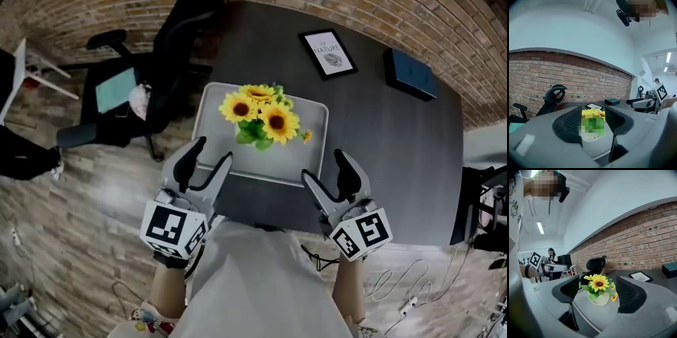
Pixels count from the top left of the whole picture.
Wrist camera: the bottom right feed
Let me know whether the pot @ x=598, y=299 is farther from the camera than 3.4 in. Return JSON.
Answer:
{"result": true}
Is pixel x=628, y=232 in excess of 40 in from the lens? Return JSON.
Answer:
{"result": false}
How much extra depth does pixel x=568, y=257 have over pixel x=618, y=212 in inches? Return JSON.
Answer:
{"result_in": 51.1}
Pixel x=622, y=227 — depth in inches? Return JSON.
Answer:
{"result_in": 20.6}
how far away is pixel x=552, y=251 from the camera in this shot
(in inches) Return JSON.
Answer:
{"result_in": 54.8}
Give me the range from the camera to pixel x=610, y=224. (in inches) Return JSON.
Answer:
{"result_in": 23.0}
